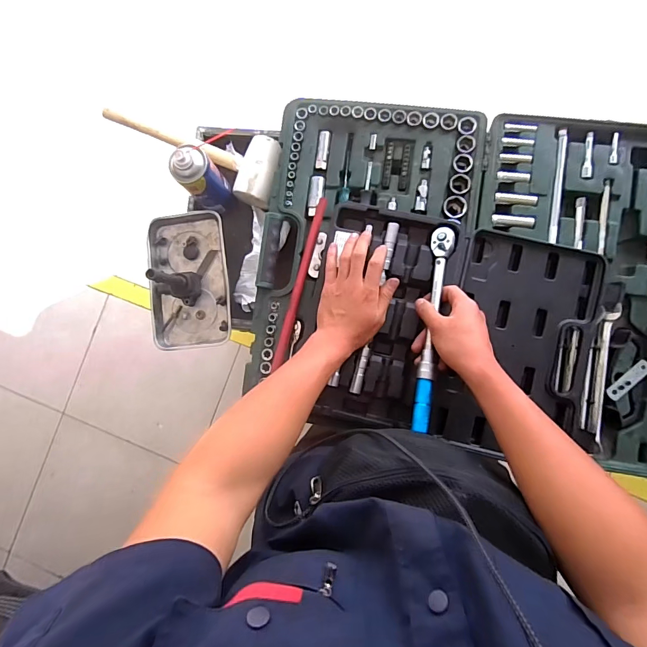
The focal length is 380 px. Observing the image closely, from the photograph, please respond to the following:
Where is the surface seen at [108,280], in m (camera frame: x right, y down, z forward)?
(-0.878, -0.174, 1.556)

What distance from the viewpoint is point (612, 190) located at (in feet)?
1.953

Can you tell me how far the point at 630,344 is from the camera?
591mm

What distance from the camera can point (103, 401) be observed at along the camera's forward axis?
5.063ft

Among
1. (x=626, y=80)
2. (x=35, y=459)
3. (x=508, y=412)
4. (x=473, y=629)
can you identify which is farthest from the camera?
(x=35, y=459)

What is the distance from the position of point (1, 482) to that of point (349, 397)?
1.705m

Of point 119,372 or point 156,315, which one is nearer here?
point 156,315

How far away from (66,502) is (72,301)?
79.6 cm

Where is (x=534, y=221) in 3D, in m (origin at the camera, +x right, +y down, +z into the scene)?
(0.330, -0.159, 0.598)

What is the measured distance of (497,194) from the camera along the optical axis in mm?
612

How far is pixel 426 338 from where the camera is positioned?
538mm

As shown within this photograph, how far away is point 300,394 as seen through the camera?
450 millimetres

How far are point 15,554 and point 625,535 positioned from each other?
1966 millimetres

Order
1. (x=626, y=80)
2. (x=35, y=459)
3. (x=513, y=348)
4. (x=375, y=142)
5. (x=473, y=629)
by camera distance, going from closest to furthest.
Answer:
(x=473, y=629), (x=513, y=348), (x=375, y=142), (x=626, y=80), (x=35, y=459)

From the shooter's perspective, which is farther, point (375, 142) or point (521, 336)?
point (375, 142)

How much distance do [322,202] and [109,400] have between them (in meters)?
1.361

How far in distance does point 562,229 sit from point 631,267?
0.418ft

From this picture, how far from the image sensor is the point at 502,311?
1.880 ft

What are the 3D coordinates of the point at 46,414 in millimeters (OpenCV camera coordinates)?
(-1168, 383, 1611)

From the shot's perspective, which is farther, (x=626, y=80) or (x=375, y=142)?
(x=626, y=80)

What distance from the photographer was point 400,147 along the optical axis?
2.065ft

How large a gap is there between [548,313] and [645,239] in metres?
0.205

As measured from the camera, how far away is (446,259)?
559mm
